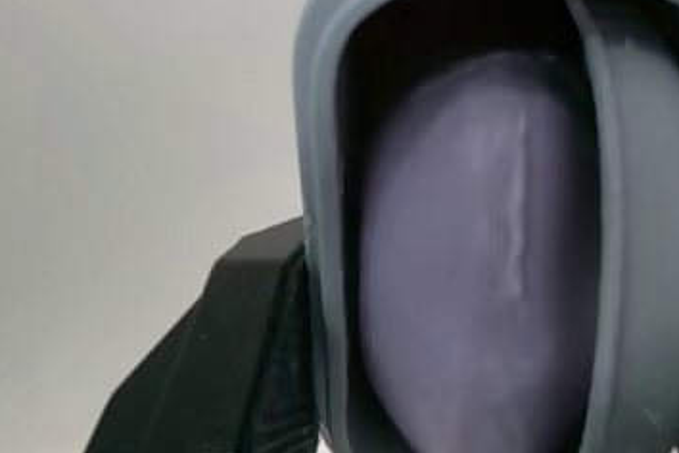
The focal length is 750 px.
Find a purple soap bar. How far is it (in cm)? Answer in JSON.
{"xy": [480, 240], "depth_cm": 6.0}
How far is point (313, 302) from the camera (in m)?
0.073
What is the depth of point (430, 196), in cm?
6.2
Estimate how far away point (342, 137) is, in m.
0.069
